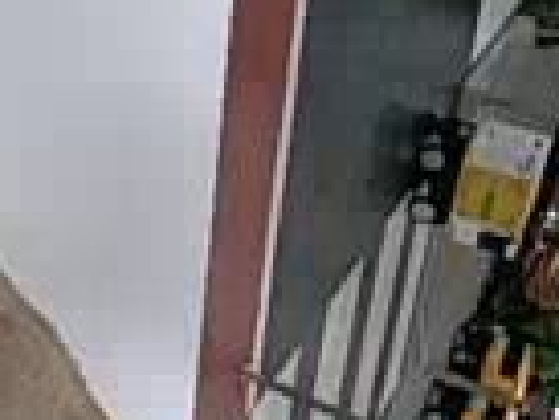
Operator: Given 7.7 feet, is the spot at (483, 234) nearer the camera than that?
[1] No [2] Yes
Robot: 1
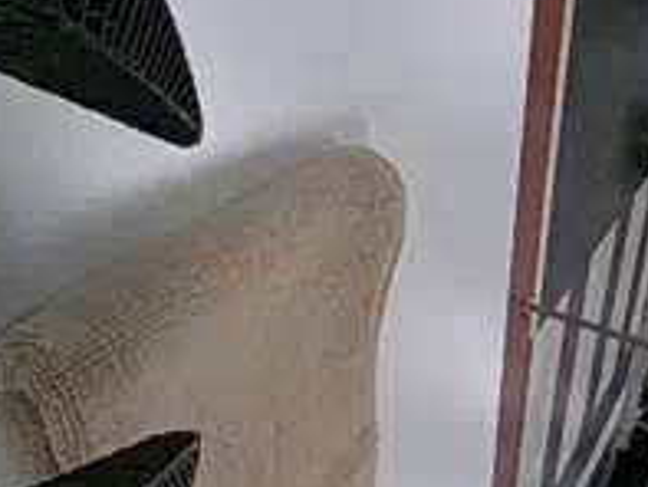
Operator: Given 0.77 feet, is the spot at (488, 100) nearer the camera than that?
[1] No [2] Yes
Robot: 1
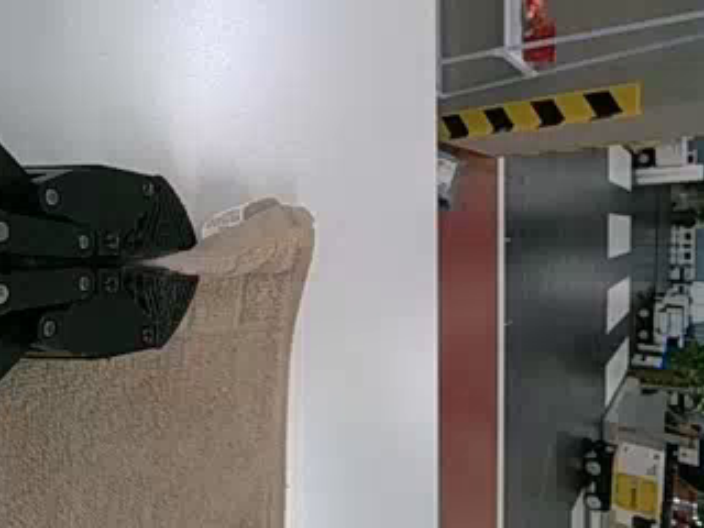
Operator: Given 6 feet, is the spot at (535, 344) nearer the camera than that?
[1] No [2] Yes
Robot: 1
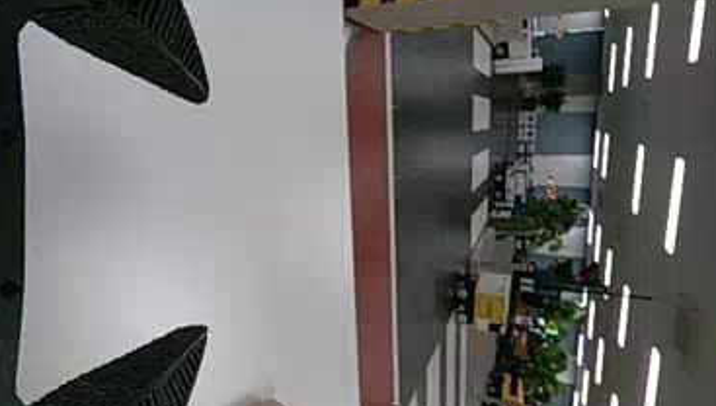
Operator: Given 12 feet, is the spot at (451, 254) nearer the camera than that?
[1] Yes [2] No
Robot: 2
